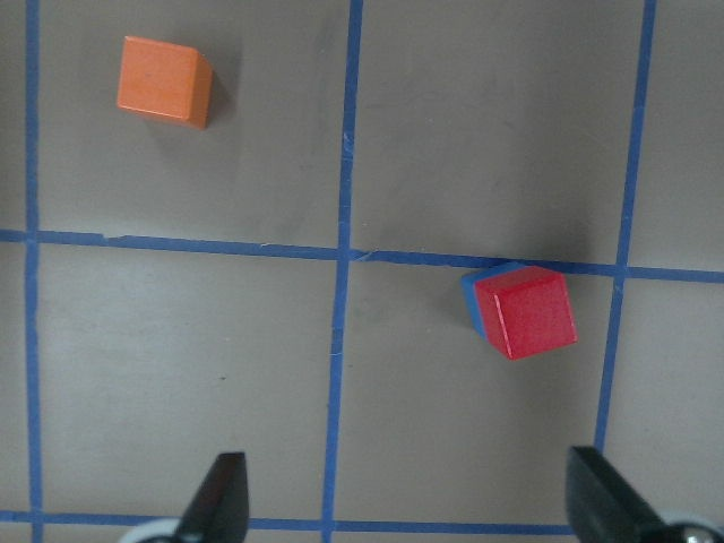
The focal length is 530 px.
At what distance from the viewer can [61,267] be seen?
0.412 meters

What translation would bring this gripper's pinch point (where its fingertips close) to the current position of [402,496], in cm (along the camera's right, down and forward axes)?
(2.1, 13.6, 29.4)

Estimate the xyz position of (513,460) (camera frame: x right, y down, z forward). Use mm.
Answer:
(129, 165, 457)

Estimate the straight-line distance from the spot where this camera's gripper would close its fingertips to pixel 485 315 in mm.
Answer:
234

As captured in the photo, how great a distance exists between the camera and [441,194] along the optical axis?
425 millimetres

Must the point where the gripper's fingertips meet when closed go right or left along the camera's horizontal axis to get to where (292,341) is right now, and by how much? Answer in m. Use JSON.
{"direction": "left", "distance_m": 0.071}

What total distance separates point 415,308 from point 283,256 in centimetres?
11.6

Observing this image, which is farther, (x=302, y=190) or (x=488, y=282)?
(x=302, y=190)

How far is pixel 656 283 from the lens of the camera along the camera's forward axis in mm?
447

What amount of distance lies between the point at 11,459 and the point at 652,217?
0.566 metres

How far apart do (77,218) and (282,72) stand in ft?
0.641

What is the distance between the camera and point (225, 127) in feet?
1.337

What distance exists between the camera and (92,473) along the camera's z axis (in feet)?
1.424

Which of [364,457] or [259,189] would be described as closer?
[259,189]

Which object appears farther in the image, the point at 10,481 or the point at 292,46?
the point at 10,481

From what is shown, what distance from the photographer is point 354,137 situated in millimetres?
415

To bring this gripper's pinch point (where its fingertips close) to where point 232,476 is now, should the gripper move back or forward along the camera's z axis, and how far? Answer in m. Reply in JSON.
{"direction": "back", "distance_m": 0.029}

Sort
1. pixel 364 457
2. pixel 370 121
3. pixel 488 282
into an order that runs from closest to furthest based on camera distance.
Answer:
pixel 488 282 → pixel 370 121 → pixel 364 457

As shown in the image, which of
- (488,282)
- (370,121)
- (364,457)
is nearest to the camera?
(488,282)

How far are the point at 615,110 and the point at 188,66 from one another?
1.085 feet

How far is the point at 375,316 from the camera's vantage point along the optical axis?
17.06 inches

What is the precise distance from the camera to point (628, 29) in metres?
0.419

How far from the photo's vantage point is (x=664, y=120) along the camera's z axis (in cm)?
43.0

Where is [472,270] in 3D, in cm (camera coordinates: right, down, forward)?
(8.9, -0.1, 43.4)

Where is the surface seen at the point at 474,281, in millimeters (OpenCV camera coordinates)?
(84, 7, 400)

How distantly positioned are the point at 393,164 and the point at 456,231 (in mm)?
75

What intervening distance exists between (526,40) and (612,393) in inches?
11.97
